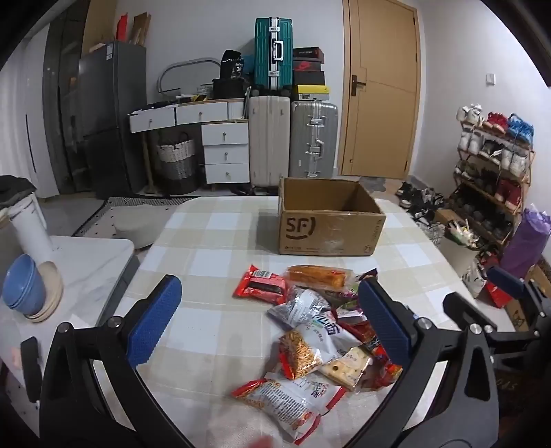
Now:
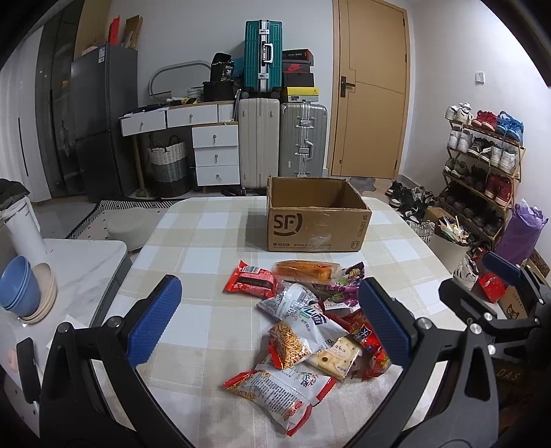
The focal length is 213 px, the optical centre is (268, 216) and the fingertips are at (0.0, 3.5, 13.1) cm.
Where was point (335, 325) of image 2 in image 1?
[349, 335]
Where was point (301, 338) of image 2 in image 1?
[313, 348]
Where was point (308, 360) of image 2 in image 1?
[319, 369]
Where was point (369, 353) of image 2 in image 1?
[380, 363]
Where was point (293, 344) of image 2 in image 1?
[305, 354]
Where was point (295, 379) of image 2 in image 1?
[305, 389]
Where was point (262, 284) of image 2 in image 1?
[273, 289]
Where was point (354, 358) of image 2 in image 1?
[365, 367]
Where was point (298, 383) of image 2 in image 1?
[308, 394]
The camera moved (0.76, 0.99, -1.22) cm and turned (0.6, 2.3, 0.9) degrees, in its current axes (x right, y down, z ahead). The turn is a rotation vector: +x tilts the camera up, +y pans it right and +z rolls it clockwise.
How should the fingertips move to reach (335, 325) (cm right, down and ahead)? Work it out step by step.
In image 1: (349, 335)
Lens distortion: too large to triangulate
Estimated depth ≈ 23.7 cm
Right of the camera ≈ 8.6 cm
Down from the camera ≈ 14.0 cm
From the fingertips = (right, down, depth) − fingertips = (8.6, 14.0, 23.7) − (0.0, 3.5, 13.1) = (8.6, 10.5, 10.6) cm
Would the fingertips close on that exact spot? no
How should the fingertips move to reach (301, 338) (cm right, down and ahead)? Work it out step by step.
In image 1: (313, 348)
Lens distortion: too large to triangulate
Estimated depth ≈ 22.9 cm
Right of the camera ≈ 4.1 cm
Down from the camera ≈ 15.0 cm
From the fingertips = (right, down, depth) − fingertips = (4.1, 15.0, 22.9) − (0.0, 3.5, 13.1) = (4.1, 11.5, 9.8) cm
Would the fingertips close on that exact spot? no
